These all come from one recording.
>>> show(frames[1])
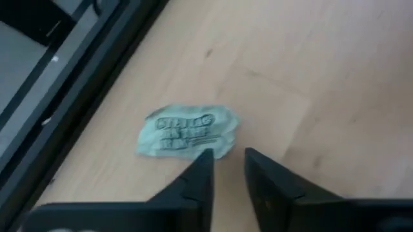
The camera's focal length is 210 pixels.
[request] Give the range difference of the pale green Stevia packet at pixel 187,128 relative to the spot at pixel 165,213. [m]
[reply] That's about 0.08 metres.
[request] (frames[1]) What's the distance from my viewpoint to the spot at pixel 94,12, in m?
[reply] About 0.12 metres from the camera.
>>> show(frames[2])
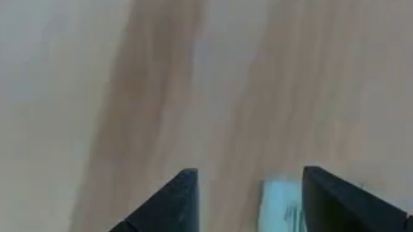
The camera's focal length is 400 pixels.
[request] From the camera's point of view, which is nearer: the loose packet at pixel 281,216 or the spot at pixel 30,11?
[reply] the spot at pixel 30,11
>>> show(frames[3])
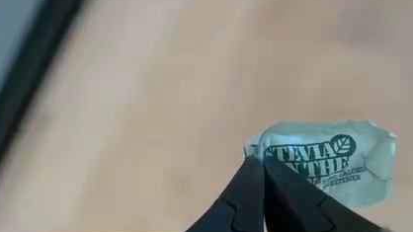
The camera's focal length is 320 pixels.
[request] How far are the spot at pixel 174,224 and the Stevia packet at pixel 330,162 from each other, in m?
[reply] Close to 0.16 metres.
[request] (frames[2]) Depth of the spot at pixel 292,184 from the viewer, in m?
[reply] It's about 0.16 metres away.
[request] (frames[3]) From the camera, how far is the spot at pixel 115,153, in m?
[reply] It's 0.24 metres away.
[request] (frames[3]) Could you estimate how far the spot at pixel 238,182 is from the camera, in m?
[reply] Around 0.08 metres.
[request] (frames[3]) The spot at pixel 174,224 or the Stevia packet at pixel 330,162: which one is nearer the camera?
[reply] The Stevia packet at pixel 330,162 is nearer the lens.
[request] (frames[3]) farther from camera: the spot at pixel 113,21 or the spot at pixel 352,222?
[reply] The spot at pixel 113,21 is further.
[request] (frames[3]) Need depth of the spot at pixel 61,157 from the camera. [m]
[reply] The camera is 0.25 metres from the spot at pixel 61,157.
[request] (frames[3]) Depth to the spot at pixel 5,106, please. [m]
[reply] Somewhere near 0.24 metres.
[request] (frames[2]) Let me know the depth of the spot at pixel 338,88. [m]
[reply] That's 0.15 metres.
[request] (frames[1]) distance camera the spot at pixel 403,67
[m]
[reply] It's about 0.11 metres away.
